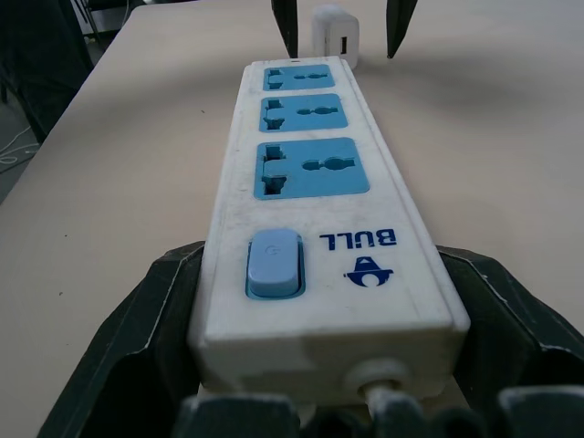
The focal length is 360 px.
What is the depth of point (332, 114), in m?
0.135
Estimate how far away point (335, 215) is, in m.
0.088
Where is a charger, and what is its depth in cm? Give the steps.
Position in the image: (336, 33)
Edges: (312, 36), (359, 36)
Size in the image = 359 - 312 = 47 px
Physical size ≈ 3.2 cm
Distance = focal length · physical size / size in the image = 360 · 3.2 / 47 = 24.5 cm
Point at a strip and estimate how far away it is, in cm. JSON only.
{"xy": [315, 192], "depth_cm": 9.7}
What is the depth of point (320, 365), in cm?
6.8
